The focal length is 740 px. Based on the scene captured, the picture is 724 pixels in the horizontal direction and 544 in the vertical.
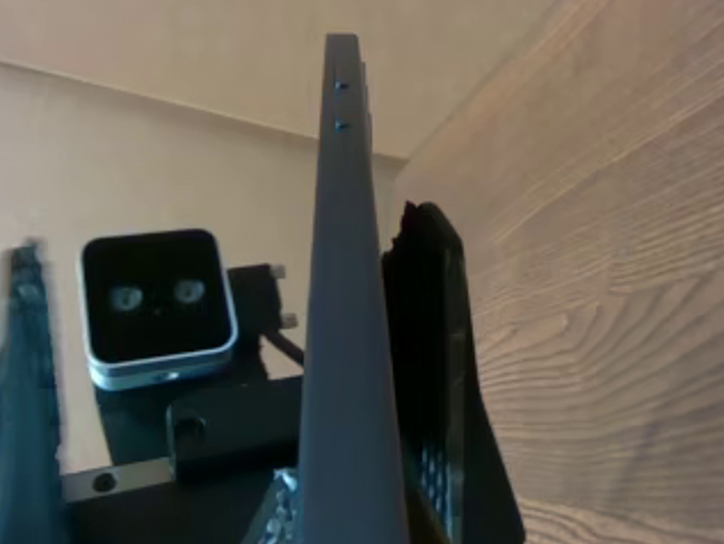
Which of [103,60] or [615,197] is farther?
[103,60]

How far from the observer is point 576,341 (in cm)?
48.6

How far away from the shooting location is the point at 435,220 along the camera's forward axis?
15.0cm

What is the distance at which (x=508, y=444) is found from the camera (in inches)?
21.92

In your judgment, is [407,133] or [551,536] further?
[407,133]

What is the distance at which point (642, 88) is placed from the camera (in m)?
0.452

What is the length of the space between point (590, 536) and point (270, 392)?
1.026 ft

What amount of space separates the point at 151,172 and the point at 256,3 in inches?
14.72

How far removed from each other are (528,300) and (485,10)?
0.247 m

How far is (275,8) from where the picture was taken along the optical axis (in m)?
0.663

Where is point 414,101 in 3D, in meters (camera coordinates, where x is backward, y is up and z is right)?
(-0.789, 0.183, 0.057)

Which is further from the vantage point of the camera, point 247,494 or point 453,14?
point 453,14

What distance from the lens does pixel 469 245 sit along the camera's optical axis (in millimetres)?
700

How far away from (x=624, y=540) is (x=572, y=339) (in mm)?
133

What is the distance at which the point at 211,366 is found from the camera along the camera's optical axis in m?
0.222

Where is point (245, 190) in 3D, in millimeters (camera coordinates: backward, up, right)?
(-1000, 110, -156)

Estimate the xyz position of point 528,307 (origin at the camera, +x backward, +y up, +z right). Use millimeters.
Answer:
(-561, -26, 126)

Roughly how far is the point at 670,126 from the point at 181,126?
721 millimetres

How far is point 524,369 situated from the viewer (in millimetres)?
550

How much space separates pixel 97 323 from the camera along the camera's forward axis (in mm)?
212

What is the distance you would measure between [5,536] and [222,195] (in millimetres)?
890

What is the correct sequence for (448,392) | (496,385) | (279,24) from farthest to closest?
(279,24)
(496,385)
(448,392)

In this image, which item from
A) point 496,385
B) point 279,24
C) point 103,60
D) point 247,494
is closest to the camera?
point 247,494
